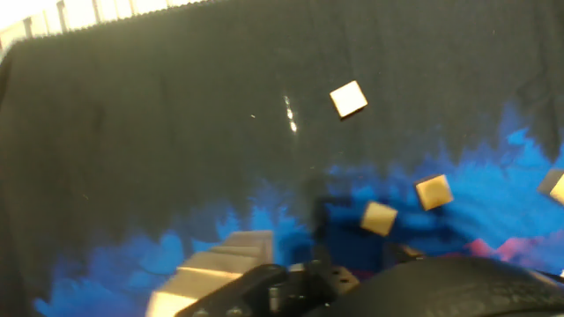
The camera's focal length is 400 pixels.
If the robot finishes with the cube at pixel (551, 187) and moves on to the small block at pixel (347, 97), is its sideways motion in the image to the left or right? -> left
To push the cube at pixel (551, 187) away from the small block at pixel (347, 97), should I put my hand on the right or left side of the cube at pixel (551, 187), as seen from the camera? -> left
